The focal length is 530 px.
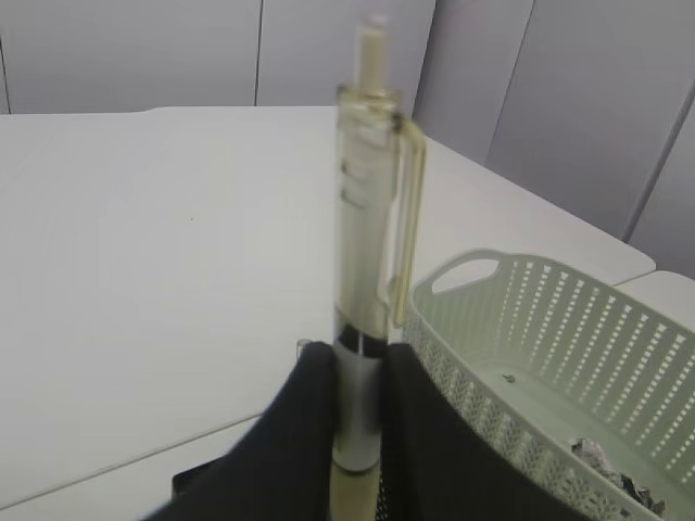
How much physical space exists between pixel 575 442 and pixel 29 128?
2.227 feet

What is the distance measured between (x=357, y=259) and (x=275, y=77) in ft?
3.22

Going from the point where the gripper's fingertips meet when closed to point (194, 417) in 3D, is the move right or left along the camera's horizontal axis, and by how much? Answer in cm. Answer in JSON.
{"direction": "left", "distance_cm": 9.4}

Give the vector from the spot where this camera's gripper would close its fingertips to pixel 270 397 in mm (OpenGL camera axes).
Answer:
(-52, -69, -227)

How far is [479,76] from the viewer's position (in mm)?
1102

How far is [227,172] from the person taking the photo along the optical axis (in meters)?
0.65

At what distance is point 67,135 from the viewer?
2.174 ft

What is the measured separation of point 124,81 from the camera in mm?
894

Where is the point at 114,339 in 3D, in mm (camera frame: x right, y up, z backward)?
(-161, -67, -371)

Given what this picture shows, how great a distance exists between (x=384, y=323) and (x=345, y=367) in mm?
12

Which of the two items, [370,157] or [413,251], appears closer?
[370,157]

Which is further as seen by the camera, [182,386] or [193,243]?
[193,243]

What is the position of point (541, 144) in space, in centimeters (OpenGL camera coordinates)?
(35.5, 18.0, -98.6)

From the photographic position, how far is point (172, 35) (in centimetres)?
89.5

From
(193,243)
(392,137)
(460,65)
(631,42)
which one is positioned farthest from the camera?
(460,65)

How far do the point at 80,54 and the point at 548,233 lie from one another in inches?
29.30

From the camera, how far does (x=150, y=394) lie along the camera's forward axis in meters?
0.33

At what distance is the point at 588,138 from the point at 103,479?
85.6 centimetres

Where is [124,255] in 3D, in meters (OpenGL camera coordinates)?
(-0.191, -0.011, -0.460)

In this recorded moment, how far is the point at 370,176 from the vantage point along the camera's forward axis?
9.8cm

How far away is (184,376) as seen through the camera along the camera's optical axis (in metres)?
0.35

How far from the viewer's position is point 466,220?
64.2 cm

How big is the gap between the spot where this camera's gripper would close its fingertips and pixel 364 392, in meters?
0.006

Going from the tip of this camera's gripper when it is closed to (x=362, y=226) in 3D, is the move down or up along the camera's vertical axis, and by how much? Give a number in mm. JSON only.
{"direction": "up", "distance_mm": 35}

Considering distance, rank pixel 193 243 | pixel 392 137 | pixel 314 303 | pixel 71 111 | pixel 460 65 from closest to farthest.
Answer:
pixel 392 137, pixel 314 303, pixel 193 243, pixel 71 111, pixel 460 65

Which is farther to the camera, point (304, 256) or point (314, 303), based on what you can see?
point (304, 256)

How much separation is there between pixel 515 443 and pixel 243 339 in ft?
0.70
